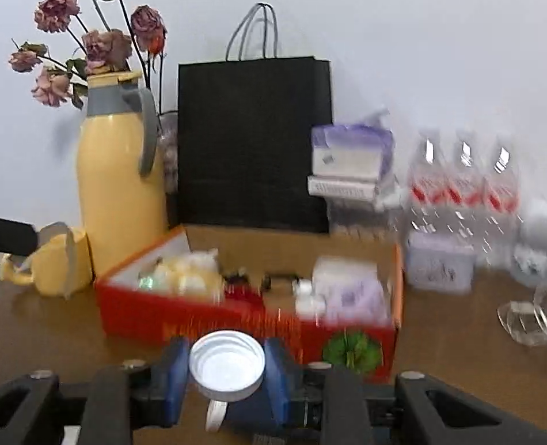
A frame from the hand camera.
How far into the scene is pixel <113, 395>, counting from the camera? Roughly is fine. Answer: 0.08 m.
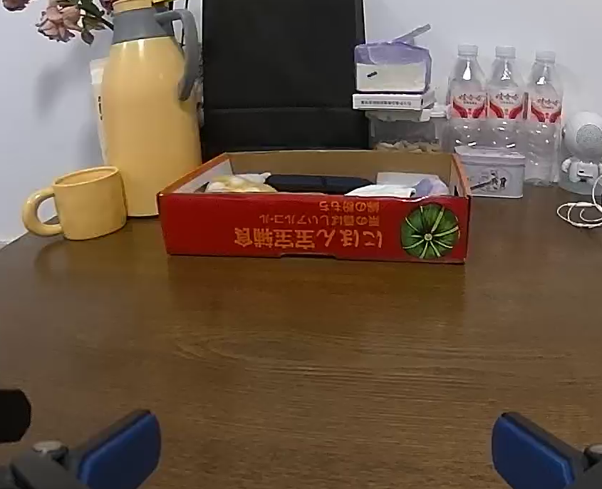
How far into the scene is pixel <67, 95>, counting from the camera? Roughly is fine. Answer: 0.99 m.
